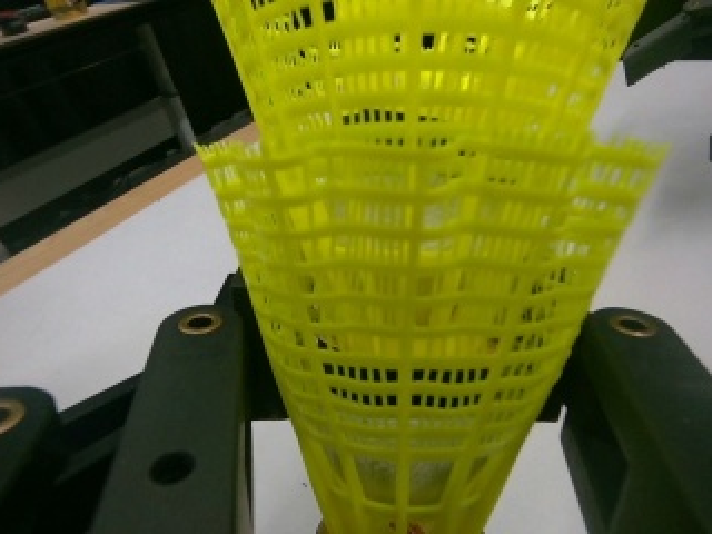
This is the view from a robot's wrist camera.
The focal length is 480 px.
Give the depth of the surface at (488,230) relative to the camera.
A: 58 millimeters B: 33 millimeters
A
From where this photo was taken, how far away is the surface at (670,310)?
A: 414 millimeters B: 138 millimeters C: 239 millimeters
C
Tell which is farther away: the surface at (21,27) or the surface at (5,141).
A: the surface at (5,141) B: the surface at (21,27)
A
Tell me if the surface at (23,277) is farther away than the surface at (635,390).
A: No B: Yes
B
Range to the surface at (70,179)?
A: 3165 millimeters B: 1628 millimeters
B
